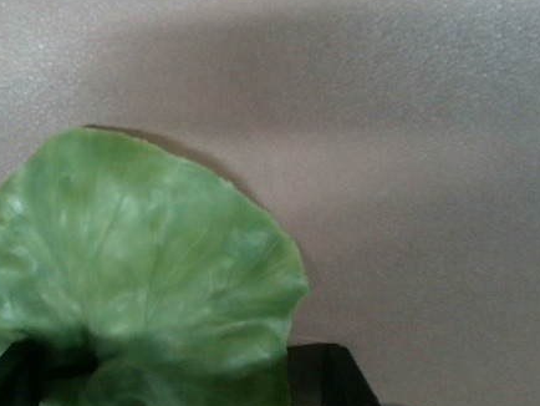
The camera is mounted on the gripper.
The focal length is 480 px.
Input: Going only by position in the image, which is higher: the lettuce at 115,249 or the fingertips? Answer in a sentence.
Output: In the image, the lettuce at 115,249 appears higher than the fingertips.
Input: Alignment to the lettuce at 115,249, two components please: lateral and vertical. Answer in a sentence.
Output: The offset is 0.015 metres to the left and 0.049 metres up.
